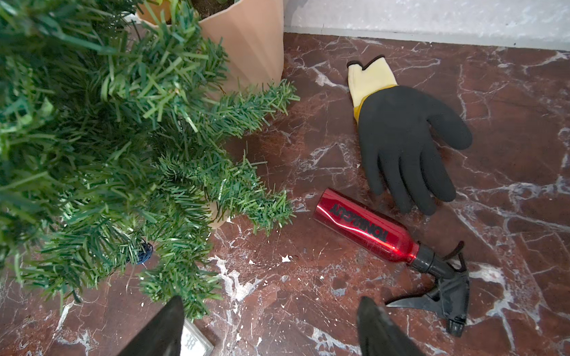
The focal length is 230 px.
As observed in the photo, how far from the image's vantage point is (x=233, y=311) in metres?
0.31

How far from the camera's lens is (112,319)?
1.084 ft

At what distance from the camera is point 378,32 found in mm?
437

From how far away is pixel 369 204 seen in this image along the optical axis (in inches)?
13.10

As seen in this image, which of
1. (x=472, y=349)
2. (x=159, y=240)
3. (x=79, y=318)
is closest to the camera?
(x=159, y=240)

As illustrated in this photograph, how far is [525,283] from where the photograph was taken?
11.03 inches

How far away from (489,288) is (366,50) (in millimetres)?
372

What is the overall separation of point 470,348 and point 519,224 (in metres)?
0.15

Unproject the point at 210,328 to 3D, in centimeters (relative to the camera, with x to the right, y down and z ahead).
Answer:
(-10.3, 19.2, 30.8)

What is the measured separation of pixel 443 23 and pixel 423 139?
242 millimetres

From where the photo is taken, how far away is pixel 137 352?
63mm

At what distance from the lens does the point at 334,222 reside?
29.2cm

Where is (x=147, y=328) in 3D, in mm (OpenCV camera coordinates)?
(-45, 46, 72)

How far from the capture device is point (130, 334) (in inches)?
12.59

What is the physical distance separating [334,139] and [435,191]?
0.15 meters

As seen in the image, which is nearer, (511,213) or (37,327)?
(511,213)

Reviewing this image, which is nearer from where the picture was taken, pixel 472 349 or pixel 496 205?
pixel 472 349

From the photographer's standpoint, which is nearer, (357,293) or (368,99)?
(357,293)

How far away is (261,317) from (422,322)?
0.19 m

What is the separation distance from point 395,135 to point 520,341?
24.4cm

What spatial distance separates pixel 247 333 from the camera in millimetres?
300

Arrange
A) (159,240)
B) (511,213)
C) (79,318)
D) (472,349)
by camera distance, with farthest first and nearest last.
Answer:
(79,318)
(511,213)
(472,349)
(159,240)

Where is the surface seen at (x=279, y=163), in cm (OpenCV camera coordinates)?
(-1.0, -2.3, 37.6)
